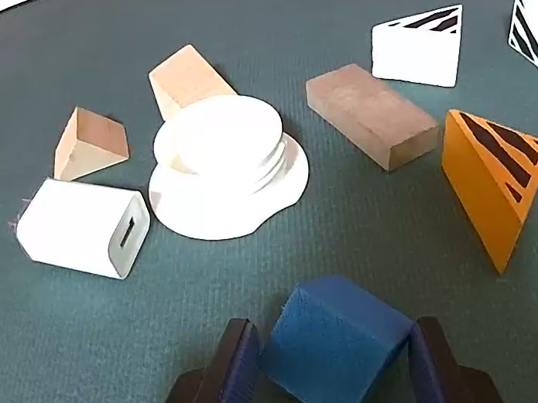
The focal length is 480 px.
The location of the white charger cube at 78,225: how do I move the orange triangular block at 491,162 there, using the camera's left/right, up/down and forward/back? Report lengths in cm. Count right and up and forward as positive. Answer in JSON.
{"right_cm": -14.0, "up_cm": -2.1, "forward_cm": -0.3}

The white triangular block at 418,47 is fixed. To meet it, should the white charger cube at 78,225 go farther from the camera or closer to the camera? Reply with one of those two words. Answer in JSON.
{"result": "farther"}

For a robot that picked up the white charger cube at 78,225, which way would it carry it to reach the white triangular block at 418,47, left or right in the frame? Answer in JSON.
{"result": "right"}

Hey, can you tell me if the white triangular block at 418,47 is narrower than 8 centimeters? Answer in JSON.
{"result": true}

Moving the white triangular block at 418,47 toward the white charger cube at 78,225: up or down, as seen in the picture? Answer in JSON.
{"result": "down"}

